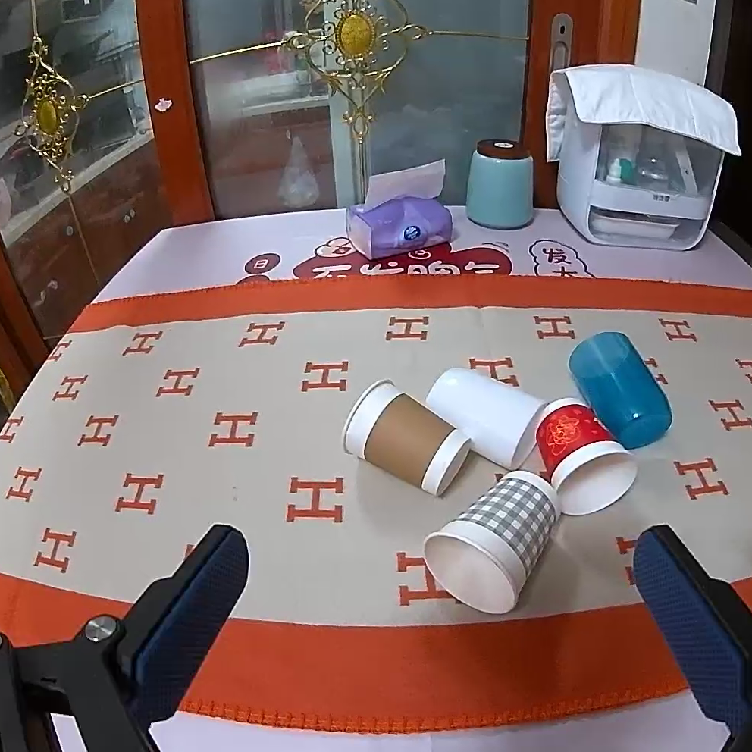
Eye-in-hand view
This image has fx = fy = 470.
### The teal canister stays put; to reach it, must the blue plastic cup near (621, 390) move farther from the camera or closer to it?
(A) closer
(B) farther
B

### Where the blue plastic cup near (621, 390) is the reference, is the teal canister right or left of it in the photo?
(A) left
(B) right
A

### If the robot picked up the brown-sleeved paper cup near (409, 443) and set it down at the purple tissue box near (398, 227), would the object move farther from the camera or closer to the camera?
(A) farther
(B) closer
A

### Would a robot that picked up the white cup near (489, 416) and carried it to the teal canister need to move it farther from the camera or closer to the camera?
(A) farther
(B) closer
A

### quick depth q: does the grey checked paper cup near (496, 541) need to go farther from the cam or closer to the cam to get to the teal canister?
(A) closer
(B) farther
B

